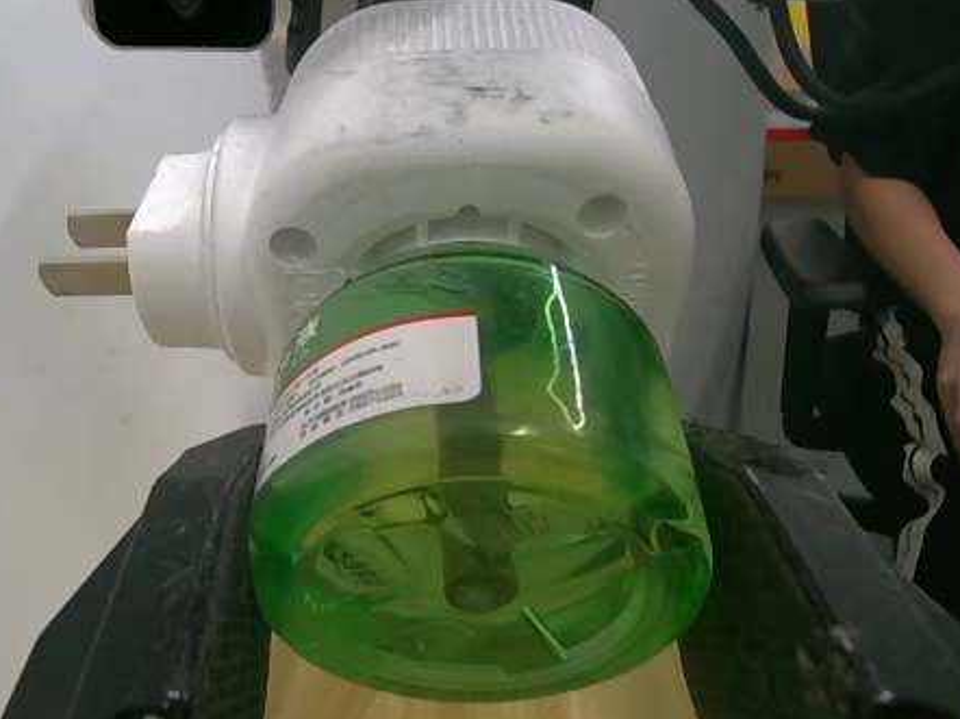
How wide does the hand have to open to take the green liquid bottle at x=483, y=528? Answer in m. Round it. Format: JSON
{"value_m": 0.04}
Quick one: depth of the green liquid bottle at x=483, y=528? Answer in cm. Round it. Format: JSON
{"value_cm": 7}
